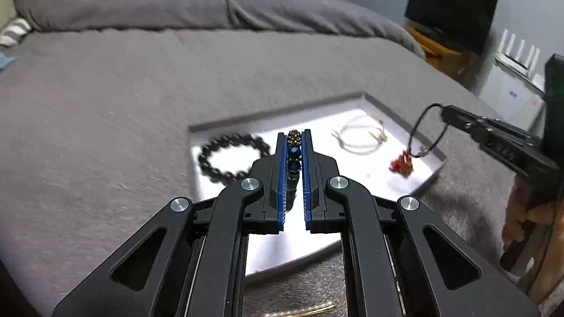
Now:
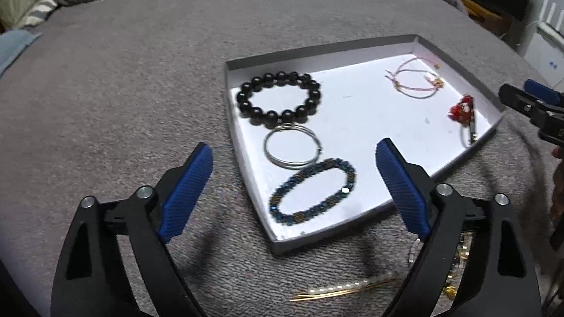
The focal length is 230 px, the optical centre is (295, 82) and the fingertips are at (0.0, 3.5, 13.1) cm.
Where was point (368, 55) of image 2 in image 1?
[316, 115]
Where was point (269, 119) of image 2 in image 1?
[226, 179]
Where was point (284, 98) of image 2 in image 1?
[238, 159]
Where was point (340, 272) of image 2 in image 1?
[289, 301]
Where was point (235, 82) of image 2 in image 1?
[196, 142]
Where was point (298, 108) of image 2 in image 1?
[251, 169]
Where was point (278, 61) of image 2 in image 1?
[234, 124]
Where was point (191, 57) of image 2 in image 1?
[157, 113]
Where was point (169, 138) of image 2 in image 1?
[142, 191]
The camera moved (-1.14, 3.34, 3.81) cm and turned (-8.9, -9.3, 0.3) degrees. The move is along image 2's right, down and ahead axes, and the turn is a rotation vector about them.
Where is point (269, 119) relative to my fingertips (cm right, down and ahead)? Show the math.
Match in image 1: (226, 179)
Lens distortion: too large to triangulate
Depth ≈ 20.9 cm
Right of the camera = (x − centre x) × depth ÷ focal length = (269 − 295) × 20.9 ÷ 230 = -2.4 cm
Down from the camera = (y − centre y) × depth ÷ focal length = (119 − 82) × 20.9 ÷ 230 = 3.4 cm
From the fingertips = (right, down, depth) − fingertips = (-2.4, 3.4, 20.9) − (0.0, 3.5, 13.1) = (-2.4, -0.1, 7.8) cm
Between the fingers? no
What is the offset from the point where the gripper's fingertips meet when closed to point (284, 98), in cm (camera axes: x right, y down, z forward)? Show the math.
Match in image 1: (238, 159)
Lens distortion: too large to triangulate
Depth ≈ 24.6 cm
Right of the camera = (x − centre x) × depth ÷ focal length = (284 − 295) × 24.6 ÷ 230 = -1.2 cm
Down from the camera = (y − centre y) × depth ÷ focal length = (98 − 82) × 24.6 ÷ 230 = 1.7 cm
From the fingertips = (right, down, depth) − fingertips = (-1.2, 1.7, 24.6) − (0.0, 3.5, 13.1) = (-1.2, -1.8, 11.5) cm
Between the fingers? no
